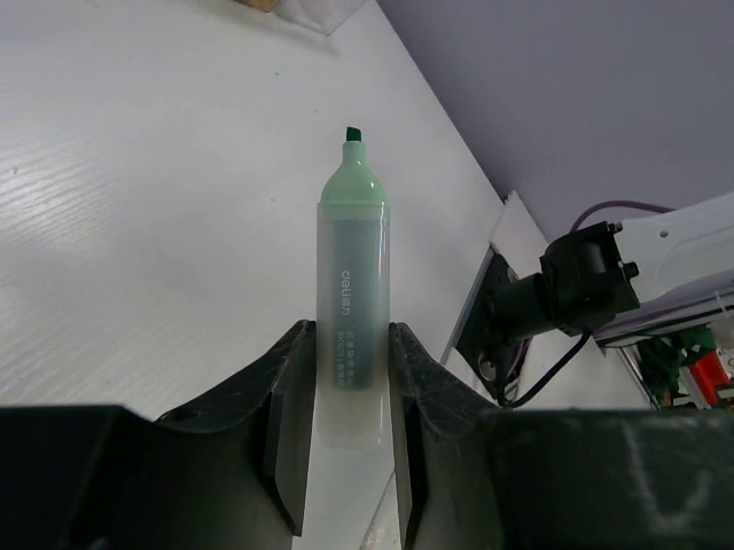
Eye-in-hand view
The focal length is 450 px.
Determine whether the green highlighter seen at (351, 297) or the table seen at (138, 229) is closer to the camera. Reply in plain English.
Weighing the green highlighter seen at (351, 297) against the table seen at (138, 229) for camera distance, the nearer is the green highlighter.
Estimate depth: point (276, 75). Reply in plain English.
The z-distance from the camera to point (276, 75) is 0.375 m.
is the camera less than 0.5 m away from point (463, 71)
No
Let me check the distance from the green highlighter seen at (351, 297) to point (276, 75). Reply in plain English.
From the green highlighter seen at (351, 297) to point (276, 75) it is 0.306 m.
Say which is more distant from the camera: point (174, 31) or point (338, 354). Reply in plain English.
In this photo, of point (174, 31) and point (338, 354), the more distant one is point (174, 31).
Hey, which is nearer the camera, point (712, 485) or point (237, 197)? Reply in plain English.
In this photo, of point (712, 485) and point (237, 197), the one closer to the camera is point (712, 485).
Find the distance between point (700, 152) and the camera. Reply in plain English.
Along the camera's viewing axis, point (700, 152) is 0.593 m out.
